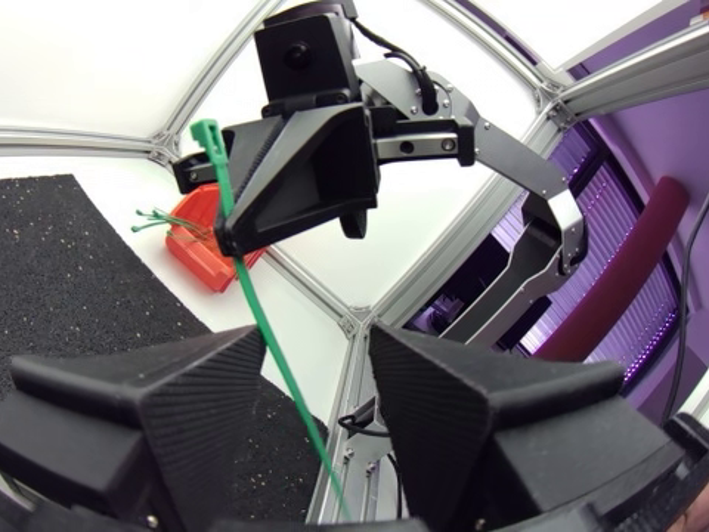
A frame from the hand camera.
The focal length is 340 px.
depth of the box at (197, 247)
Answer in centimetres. about 47 cm
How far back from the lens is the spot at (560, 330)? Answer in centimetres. about 197 cm
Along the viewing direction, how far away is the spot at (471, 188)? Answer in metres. about 0.73 m
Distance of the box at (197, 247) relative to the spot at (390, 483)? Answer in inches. about 18 in
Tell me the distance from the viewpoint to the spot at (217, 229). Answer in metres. about 0.09 m
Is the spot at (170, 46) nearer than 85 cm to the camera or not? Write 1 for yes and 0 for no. 1
